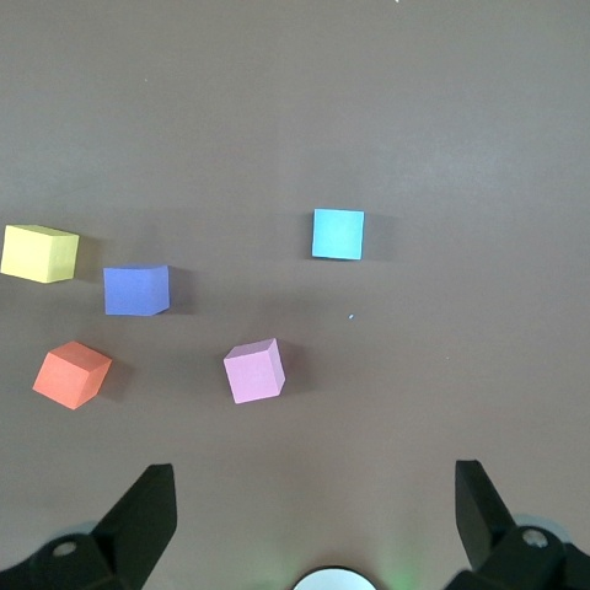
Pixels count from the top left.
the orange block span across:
8.1 cm
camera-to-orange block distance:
61.9 cm
